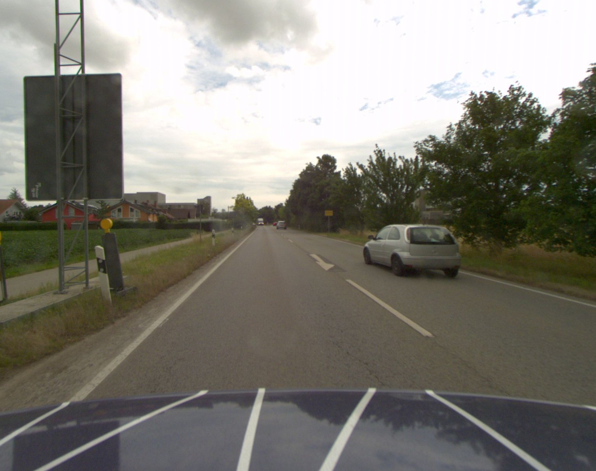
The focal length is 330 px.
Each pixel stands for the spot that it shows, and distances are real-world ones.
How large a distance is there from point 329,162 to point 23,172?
44218 mm

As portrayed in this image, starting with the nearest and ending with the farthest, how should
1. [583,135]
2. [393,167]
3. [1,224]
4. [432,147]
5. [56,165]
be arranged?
[56,165], [583,135], [432,147], [393,167], [1,224]

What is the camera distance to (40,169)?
586cm

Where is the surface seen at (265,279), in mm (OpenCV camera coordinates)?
(-961, 1239, 9187)

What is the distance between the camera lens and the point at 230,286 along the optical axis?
27.3 ft

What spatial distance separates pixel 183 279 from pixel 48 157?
171 inches

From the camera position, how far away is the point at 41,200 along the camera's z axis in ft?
19.4

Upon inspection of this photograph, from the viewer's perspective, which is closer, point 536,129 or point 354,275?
point 354,275

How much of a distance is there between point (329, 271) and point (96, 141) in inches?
288

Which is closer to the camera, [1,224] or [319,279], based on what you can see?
[319,279]

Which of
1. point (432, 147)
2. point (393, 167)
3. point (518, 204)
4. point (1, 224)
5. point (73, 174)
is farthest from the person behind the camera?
point (1, 224)

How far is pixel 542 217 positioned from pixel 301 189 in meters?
40.4

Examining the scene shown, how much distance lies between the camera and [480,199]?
12898 mm

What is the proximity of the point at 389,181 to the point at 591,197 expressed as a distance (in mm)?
14742

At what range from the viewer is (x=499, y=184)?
12825 millimetres

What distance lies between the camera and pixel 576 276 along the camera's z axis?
941 cm

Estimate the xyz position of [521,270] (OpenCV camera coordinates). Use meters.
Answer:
(6.69, 1.05, 10.82)

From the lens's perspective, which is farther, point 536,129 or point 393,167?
point 393,167

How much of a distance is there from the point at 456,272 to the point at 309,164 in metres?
43.6

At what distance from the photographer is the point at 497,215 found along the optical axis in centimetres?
1320

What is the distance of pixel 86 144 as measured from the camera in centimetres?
590

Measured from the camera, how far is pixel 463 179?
14179mm

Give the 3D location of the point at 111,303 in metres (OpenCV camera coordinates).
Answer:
(-3.32, 1.20, 5.48)
